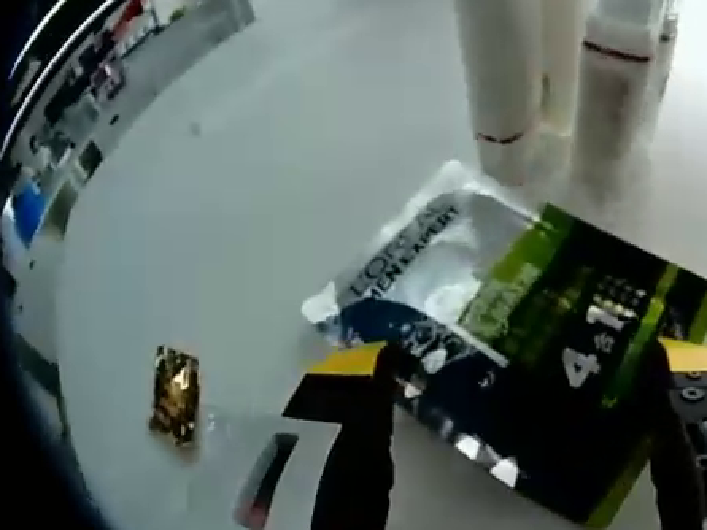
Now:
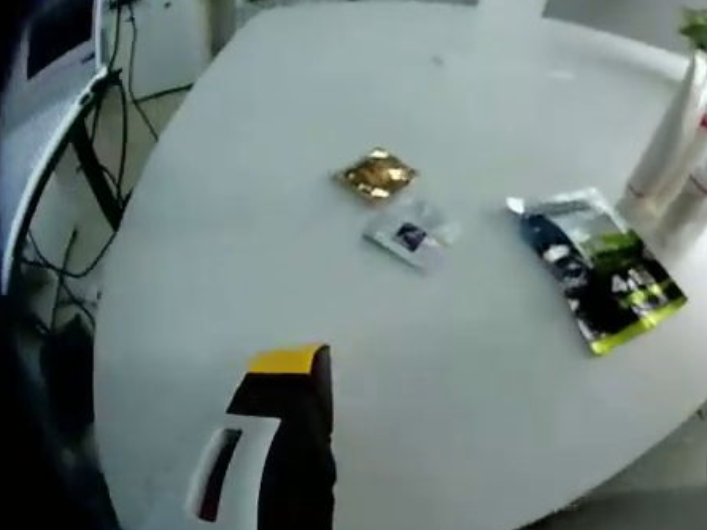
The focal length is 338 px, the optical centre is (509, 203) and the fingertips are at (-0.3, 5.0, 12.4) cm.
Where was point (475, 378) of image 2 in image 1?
out of view
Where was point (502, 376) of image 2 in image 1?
out of view
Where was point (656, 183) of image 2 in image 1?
[528, 96]
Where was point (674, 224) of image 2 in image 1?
[610, 148]
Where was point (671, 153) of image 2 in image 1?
[516, 24]
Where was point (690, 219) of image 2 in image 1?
[635, 126]
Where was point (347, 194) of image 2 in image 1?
[169, 451]
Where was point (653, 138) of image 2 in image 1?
[465, 23]
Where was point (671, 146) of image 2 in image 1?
[507, 7]
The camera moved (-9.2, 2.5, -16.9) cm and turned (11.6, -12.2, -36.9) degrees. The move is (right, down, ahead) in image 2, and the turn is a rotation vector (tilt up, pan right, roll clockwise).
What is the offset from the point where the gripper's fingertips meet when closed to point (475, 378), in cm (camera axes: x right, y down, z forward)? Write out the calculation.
Match in image 1: out of view, so can't triangulate
Depth ≈ 18.7 cm
Right of the camera ≈ -2.1 cm
Down from the camera ≈ 10.8 cm
Offset = (right, down, depth) − fingertips = (-2.1, 10.8, 18.7) − (-0.3, 5.0, 12.4) = (-1.8, 5.8, 6.3) cm
Between the fingers? no
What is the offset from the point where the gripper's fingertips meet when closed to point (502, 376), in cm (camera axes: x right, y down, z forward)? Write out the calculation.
Match in image 1: out of view, so can't triangulate
Depth ≈ 19.2 cm
Right of the camera ≈ -0.4 cm
Down from the camera ≈ 10.9 cm
Offset = (right, down, depth) − fingertips = (-0.4, 10.9, 19.2) − (-0.3, 5.0, 12.4) = (-0.1, 5.9, 6.8) cm
Between the fingers? no
